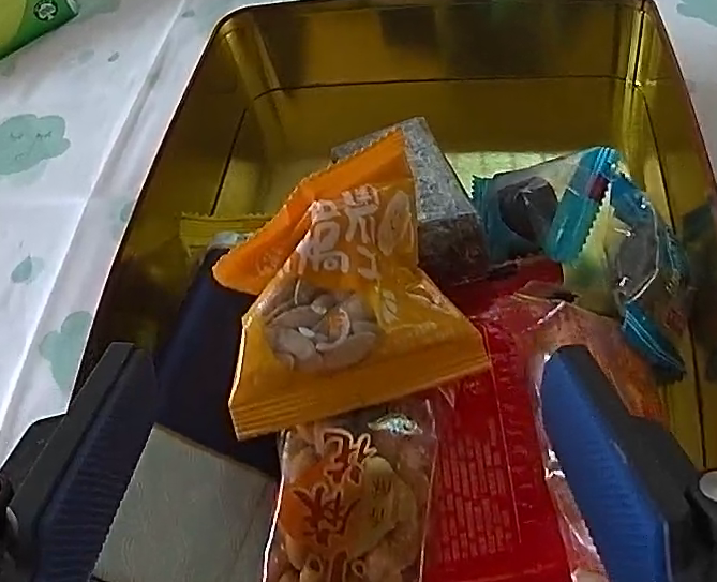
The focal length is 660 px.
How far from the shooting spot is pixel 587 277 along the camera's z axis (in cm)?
19.4

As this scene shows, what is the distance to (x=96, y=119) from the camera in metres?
0.309

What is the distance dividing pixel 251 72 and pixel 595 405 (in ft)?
0.727

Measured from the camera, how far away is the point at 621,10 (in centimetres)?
22.2

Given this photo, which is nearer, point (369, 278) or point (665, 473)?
point (665, 473)

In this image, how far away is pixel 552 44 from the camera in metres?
0.244

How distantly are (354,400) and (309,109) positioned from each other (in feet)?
0.512

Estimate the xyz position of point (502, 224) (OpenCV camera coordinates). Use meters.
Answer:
(0.046, -0.021, 0.209)

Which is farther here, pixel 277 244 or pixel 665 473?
pixel 277 244

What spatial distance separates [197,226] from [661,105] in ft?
0.572

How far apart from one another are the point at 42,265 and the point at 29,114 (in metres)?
0.113

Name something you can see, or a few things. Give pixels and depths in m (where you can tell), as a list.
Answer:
- red packet [487,485]: 0.167 m
- orange nut packet [342,302]: 0.168 m
- clear peanut packet [353,517]
- grey bar [438,184]: 0.206 m

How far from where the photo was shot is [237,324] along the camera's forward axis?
0.190 m

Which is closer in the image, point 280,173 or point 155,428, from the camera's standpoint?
point 155,428

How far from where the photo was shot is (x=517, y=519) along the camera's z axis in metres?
0.163

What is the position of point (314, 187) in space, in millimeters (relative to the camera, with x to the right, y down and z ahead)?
(-12, -28, 175)

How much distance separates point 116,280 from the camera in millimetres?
189

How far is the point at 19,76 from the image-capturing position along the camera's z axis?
0.347 m
